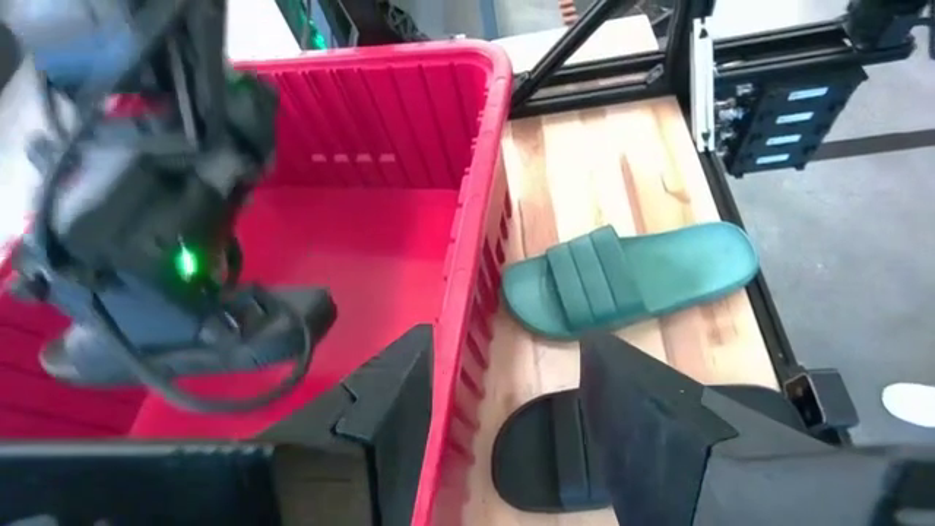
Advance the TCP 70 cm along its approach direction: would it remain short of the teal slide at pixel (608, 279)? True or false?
false

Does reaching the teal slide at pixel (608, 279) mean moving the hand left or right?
right

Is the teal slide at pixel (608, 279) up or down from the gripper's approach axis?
down

